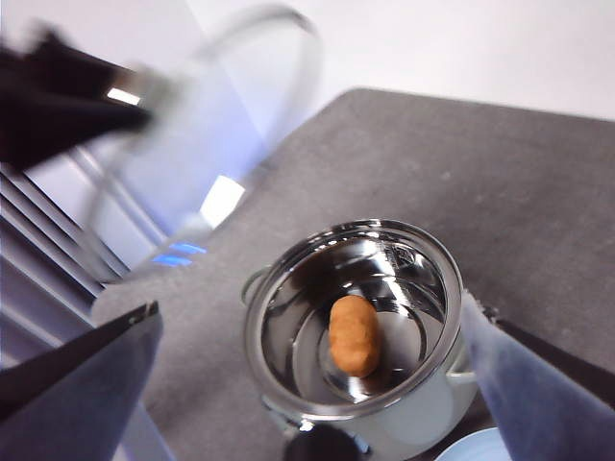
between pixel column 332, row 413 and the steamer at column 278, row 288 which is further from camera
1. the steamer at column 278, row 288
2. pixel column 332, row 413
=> 1
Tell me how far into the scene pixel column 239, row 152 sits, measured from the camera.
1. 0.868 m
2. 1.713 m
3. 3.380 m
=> 2
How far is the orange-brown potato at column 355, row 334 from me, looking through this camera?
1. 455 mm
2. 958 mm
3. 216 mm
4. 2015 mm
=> 1
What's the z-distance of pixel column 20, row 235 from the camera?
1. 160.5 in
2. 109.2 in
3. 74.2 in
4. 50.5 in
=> 4
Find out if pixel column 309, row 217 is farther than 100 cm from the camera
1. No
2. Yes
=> 1
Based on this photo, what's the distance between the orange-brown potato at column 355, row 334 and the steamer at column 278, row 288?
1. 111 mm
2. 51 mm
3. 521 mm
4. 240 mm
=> 1
